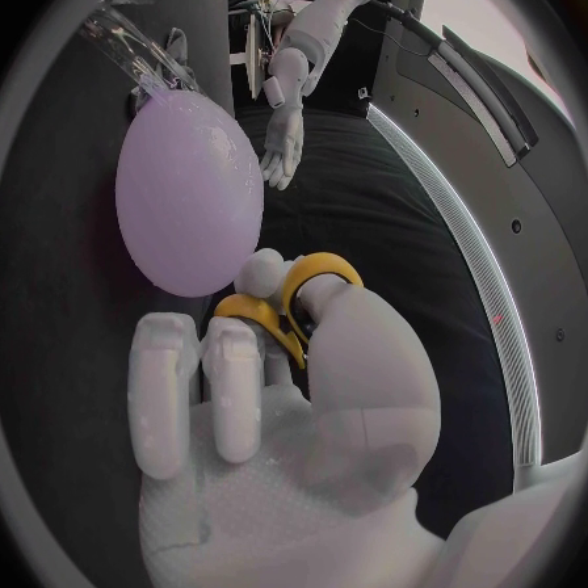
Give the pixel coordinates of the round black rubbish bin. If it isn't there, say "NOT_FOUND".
NOT_FOUND
Give a pixel on a lilac balloon, and its distance along the optical axis in cm. If it isn't there, say "NOT_FOUND".
x=190, y=188, 11 centimetres
Depth comparison between the spot at pixel x=362, y=244 and the spot at pixel x=221, y=129: which is farther? Reply in plain English.
Probably the spot at pixel x=362, y=244.
